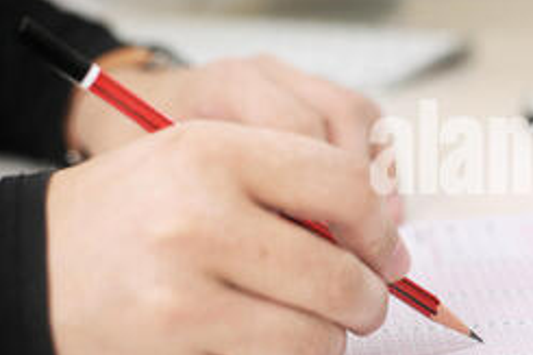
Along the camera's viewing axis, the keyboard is 91 cm out.
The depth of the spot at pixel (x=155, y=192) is 54 cm.
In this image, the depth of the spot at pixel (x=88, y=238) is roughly 54 cm.
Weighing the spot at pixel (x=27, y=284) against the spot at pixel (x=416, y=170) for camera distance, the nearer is the spot at pixel (x=27, y=284).
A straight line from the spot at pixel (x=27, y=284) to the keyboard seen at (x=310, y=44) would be 39 cm long.
